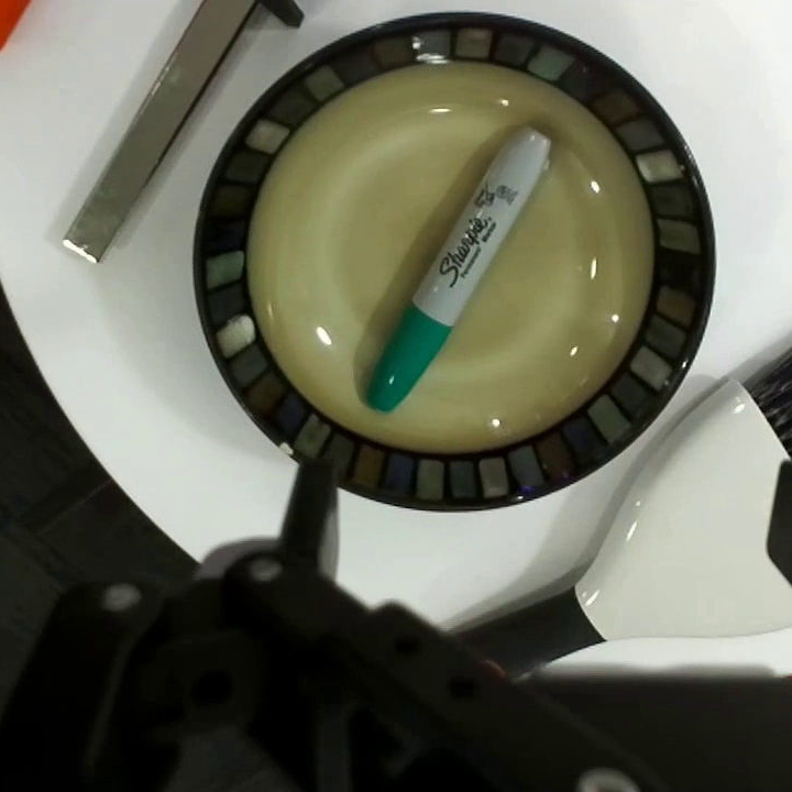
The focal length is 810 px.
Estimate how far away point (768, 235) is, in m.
0.370
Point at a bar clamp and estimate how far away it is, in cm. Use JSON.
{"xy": [156, 125], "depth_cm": 32.8}
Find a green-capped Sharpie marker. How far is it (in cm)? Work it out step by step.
Pixel: (459, 271)
Edge pixels: (376, 409), (539, 132)
Size in the image = √((539 − 376)² + (409 − 132)²) = 321 px
Real size ≈ 13.6 cm
Distance = focal length × real size ÷ size in the image = 810 × 13.6 ÷ 321 = 34.3 cm
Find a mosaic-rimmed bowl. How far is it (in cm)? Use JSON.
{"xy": [345, 210], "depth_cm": 34.3}
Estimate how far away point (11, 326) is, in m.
1.128
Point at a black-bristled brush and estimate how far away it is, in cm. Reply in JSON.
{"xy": [696, 535], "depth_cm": 42.3}
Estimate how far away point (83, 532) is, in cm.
127.7
